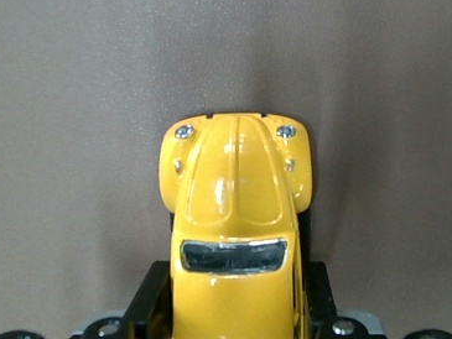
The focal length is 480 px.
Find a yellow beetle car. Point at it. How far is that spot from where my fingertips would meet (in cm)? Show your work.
Where the fingertips would meet: pixel (237, 288), depth ≈ 16.4 cm
Yellow beetle car: pixel (234, 170), depth ≈ 13.8 cm
Forward = object depth − fingertip depth = 13.8 − 16.4 = -2.6 cm
Right of the fingertips ≈ 0.1 cm
Down from the fingertips ≈ -4.4 cm
Total distance = √(forward² + right² + down²) = √((-2.6)² + 0.1² + (-4.4)²) = 5.1 cm
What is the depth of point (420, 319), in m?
0.168
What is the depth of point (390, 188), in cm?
16.4
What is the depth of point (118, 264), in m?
0.166
